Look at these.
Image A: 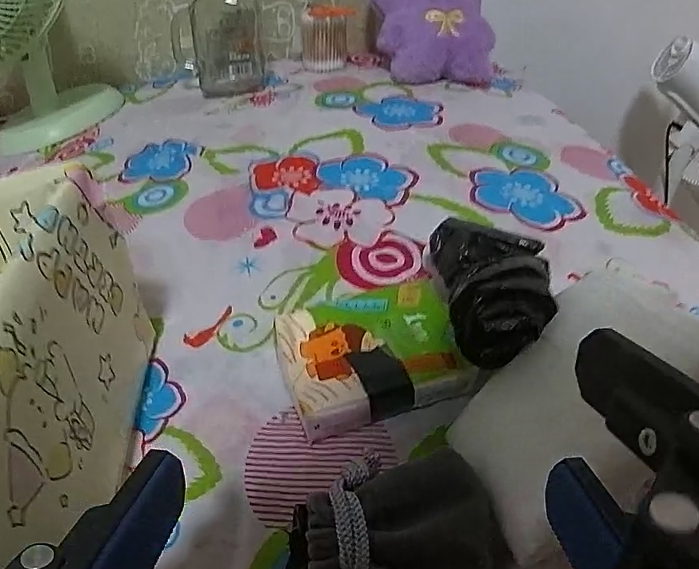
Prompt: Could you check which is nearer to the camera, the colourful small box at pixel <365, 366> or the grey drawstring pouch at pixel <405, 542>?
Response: The grey drawstring pouch

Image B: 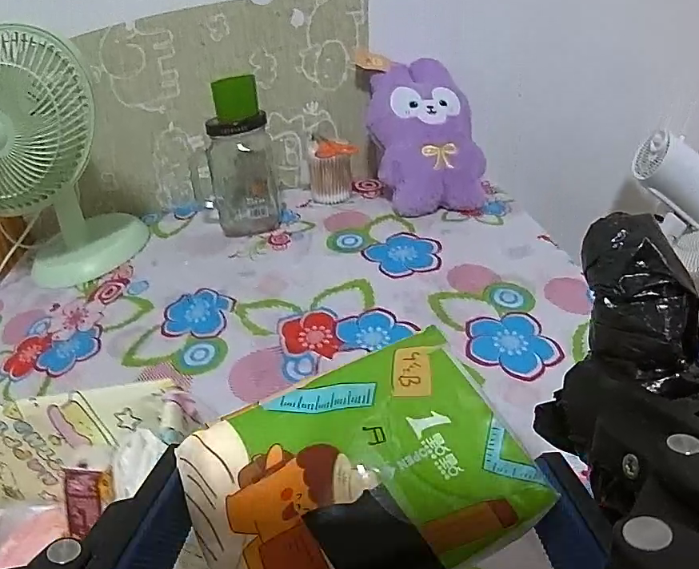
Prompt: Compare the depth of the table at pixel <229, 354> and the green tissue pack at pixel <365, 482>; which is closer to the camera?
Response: The green tissue pack

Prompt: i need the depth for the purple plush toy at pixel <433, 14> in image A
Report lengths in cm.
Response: About 48.2cm

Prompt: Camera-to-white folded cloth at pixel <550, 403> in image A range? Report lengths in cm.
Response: About 14.0cm

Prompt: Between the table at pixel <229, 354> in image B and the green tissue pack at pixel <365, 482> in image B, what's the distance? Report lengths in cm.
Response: About 32.6cm

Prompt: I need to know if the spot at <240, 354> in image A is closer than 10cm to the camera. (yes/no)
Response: No

